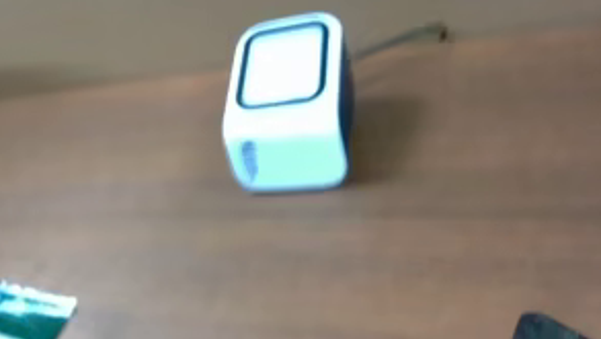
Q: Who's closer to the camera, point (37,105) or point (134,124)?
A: point (134,124)
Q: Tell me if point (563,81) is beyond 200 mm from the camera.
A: yes
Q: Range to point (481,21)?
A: 620 mm
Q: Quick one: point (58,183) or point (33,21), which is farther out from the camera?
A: point (33,21)
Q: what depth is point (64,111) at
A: 746 mm
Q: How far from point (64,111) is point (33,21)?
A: 117 mm
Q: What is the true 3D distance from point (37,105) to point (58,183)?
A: 206 mm
